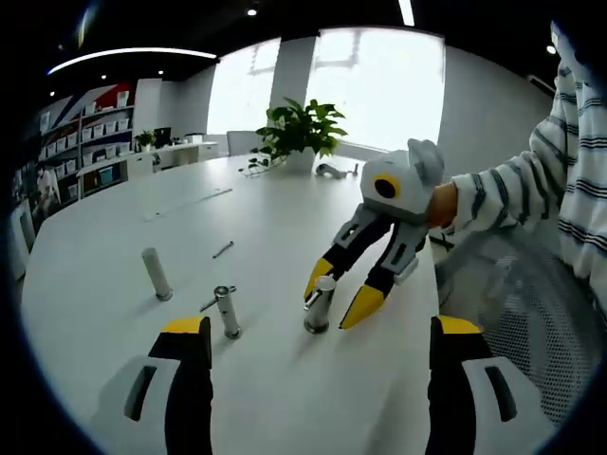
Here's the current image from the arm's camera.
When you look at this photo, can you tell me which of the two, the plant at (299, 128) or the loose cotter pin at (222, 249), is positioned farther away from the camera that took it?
The plant.

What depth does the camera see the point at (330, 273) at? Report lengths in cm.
20.4 centimeters.

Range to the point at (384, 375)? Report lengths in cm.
15.0 centimeters.

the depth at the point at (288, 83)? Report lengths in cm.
234.7 centimeters.

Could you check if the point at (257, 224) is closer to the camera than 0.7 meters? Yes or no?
Yes.

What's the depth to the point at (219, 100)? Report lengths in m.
3.110 meters.

